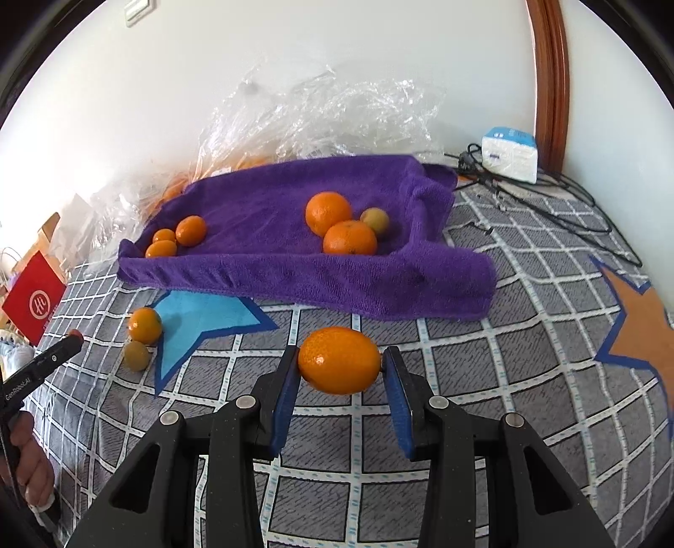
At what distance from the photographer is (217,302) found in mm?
204

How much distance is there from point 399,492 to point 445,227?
21.2cm

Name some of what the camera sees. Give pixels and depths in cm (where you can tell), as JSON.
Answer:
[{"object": "white box", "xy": [510, 154], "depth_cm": 27.7}, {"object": "yellow-green fruit", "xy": [376, 221], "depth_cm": 20.9}, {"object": "purple towel", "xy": [260, 228], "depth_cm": 26.7}, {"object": "red box", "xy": [36, 301]}]

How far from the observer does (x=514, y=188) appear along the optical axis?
27.6cm

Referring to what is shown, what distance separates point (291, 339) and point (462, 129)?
18.99 inches

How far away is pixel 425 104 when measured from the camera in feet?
1.021

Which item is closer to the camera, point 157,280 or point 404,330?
point 404,330

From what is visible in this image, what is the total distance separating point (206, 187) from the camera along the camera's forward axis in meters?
0.349

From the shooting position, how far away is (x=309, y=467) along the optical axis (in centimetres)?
10.9

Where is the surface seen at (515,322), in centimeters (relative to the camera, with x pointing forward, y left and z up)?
(14.1, -11.3, -2.3)

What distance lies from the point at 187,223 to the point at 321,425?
0.861 feet

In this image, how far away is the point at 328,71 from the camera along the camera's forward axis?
33.4cm

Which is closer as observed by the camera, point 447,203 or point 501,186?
point 447,203

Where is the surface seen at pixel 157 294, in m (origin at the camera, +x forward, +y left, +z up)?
(0.226, 0.196, -0.008)

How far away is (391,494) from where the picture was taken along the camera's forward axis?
3.67 inches

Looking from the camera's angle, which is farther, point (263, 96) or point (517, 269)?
point (263, 96)

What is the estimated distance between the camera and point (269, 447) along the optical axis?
0.064 meters

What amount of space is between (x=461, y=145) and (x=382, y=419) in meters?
0.499
